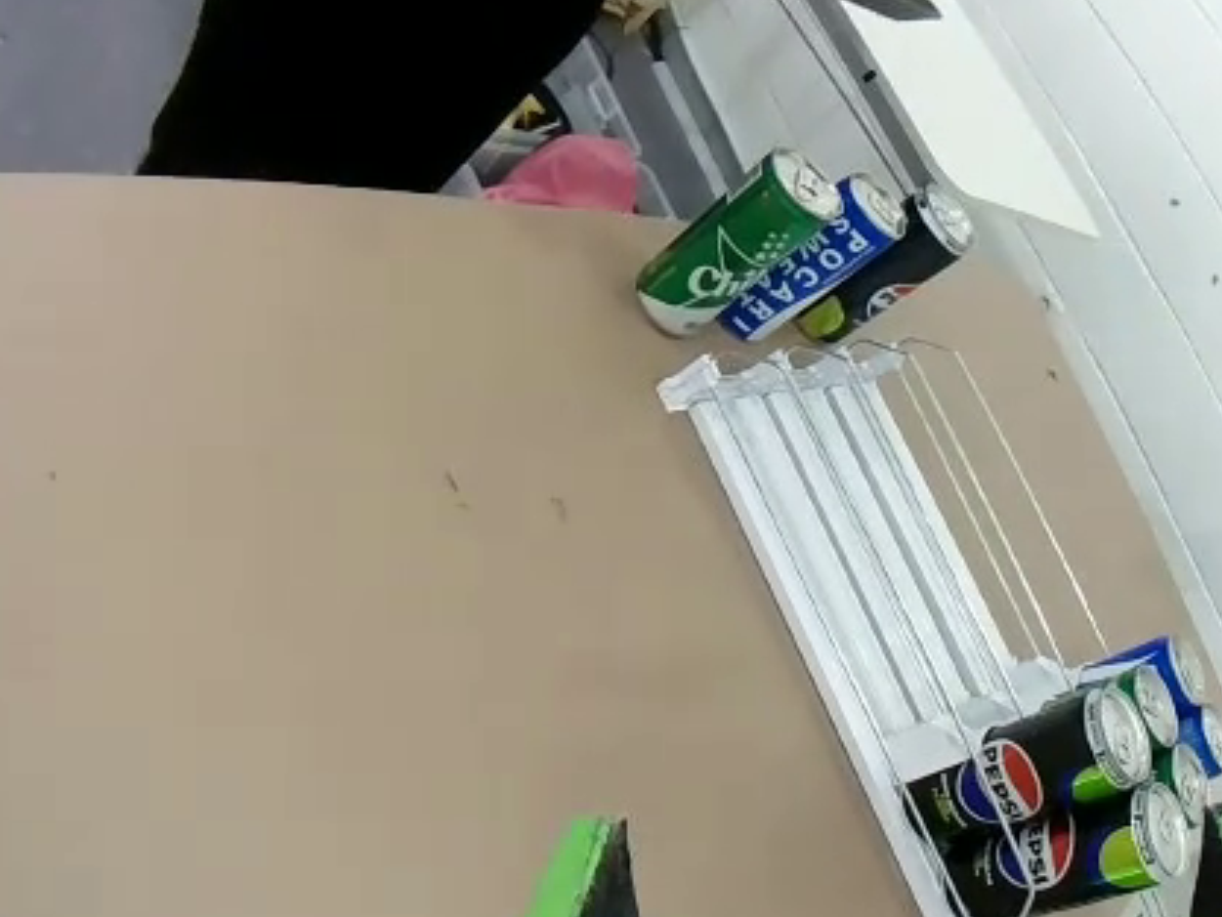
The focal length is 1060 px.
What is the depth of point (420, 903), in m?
0.38
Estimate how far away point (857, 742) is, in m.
0.59
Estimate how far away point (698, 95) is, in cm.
252.6
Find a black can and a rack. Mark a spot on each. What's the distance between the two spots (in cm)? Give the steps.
Black can: at (939, 241), depth ≈ 68.9 cm
Rack: at (865, 464), depth ≈ 73.3 cm
Offset across the image ≈ 15.5 cm
Depth offset = 73.3 - 68.9 = 4.4 cm
Total distance = √(offset across the image² + depth offset²) = √(15.5² + 4.4²) = 16.1 cm
